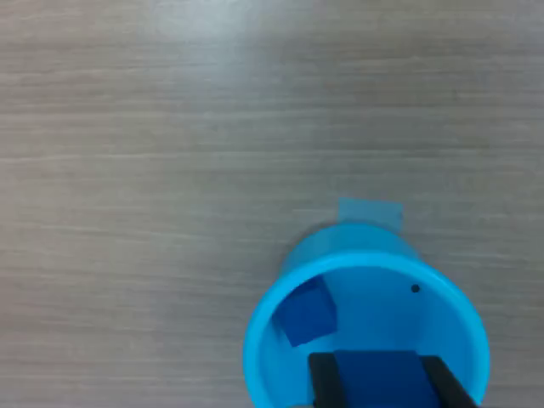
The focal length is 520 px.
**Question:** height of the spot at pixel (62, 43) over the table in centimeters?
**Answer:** 0.0 centimeters

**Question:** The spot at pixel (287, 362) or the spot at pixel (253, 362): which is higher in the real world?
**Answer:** The spot at pixel (253, 362)

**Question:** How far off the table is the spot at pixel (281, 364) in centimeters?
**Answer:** 3.9 centimeters

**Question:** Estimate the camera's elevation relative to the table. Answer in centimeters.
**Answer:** 26.8 centimeters

